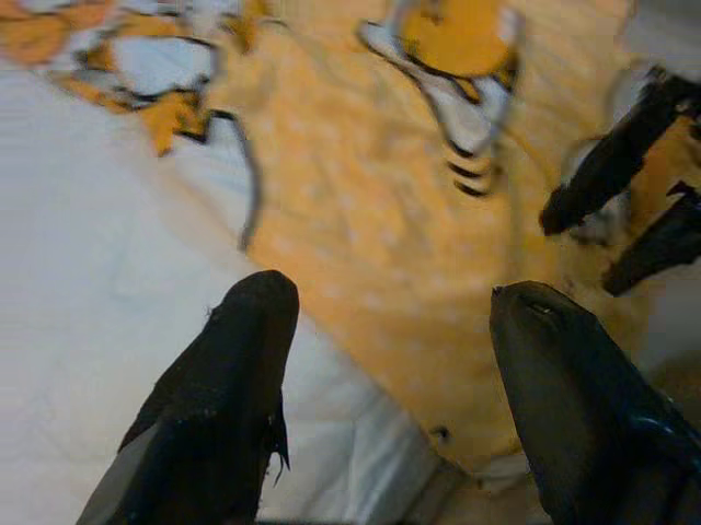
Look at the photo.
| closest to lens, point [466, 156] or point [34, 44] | point [466, 156] |
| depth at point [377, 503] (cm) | 27.8 |
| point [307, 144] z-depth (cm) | 31.9 |
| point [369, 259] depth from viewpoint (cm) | 29.4 |
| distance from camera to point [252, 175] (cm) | 31.7 |
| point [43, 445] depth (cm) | 25.9 |
